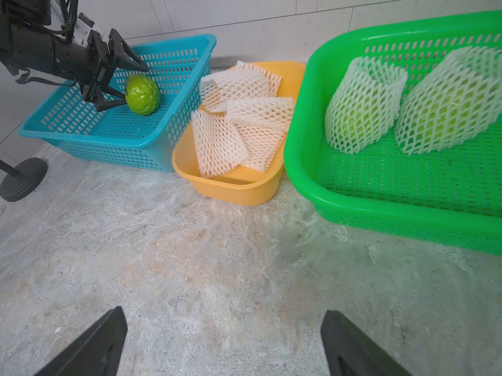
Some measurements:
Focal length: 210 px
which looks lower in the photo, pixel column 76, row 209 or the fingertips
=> In the photo, the fingertips appear lower than pixel column 76, row 209.
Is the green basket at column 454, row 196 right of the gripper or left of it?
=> Hmm, right.
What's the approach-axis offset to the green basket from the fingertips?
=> 158 mm along the approach axis.
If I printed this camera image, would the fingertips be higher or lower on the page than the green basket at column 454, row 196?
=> In the camera image, the fingertips appear lower than the green basket at column 454, row 196.
